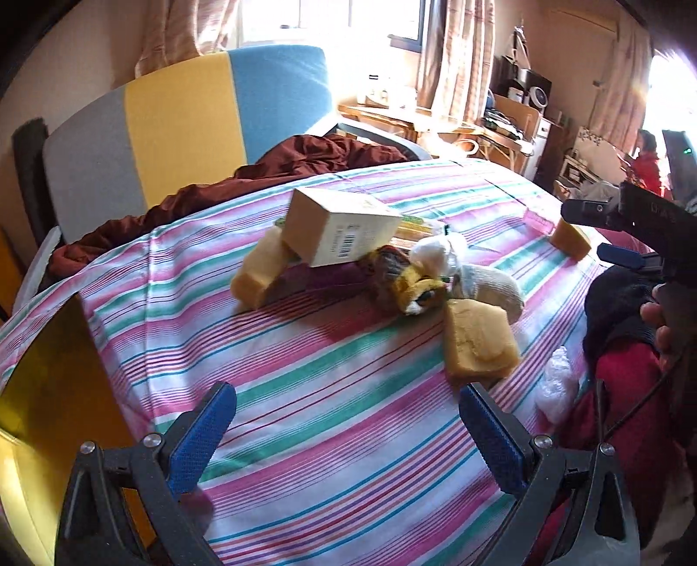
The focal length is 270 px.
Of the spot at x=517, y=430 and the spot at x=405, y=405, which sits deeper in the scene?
That would be the spot at x=405, y=405.
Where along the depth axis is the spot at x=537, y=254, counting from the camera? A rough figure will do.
Somewhere near 14 inches.
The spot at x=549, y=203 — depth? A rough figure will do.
20 inches, roughly.
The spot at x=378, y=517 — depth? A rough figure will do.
I'd say 5 inches.
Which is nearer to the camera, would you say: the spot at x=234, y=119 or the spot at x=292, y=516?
Should be the spot at x=292, y=516.
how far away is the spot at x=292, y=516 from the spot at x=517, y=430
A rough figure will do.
Roughly 6 inches.
